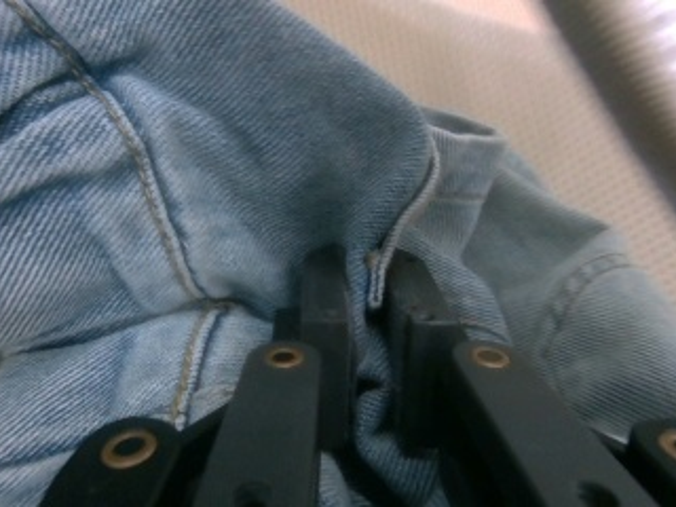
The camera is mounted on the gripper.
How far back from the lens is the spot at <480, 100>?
21.6 cm
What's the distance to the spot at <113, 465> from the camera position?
5.1 cm
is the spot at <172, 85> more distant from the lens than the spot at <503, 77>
Nope
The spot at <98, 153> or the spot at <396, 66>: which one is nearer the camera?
The spot at <98, 153>
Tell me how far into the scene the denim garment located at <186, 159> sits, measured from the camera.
8.4 cm
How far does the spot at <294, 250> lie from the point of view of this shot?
9.5 cm
